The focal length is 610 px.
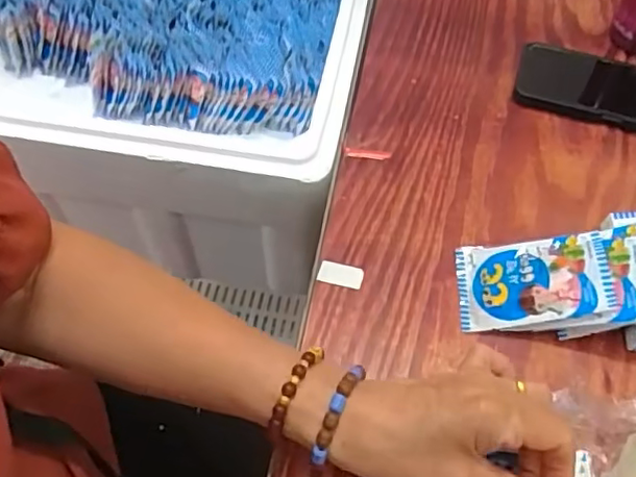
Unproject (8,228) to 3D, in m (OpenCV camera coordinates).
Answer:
(-0.161, -0.006, 0.334)

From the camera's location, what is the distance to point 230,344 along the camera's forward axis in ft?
1.155

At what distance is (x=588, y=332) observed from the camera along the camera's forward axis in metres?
0.410

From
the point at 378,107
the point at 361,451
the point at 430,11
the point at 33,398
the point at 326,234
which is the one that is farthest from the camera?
the point at 430,11

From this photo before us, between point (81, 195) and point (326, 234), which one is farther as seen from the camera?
point (81, 195)

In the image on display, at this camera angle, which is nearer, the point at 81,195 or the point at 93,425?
the point at 93,425

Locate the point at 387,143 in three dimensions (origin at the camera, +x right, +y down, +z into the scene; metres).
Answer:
(0.061, -0.084, 0.528)

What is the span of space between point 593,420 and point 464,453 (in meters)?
0.122

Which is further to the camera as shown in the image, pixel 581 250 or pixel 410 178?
pixel 410 178

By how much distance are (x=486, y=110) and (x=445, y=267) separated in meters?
0.174

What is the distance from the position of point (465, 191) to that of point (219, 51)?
387 millimetres

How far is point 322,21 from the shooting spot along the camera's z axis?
77.0 centimetres

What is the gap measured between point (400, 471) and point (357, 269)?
17.1 cm

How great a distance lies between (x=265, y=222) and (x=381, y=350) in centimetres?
19.4

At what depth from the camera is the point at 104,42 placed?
2.434ft

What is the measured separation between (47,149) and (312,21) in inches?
15.08

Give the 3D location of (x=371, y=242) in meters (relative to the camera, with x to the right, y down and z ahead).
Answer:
(0.042, 0.002, 0.473)

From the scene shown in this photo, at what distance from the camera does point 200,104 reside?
748 millimetres

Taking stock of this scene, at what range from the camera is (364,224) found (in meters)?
0.481

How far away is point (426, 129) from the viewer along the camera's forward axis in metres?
0.537

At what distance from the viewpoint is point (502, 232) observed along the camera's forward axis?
1.551ft

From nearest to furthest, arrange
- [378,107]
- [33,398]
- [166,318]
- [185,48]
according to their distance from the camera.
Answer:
[166,318], [33,398], [378,107], [185,48]

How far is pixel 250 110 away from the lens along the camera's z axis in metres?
0.756
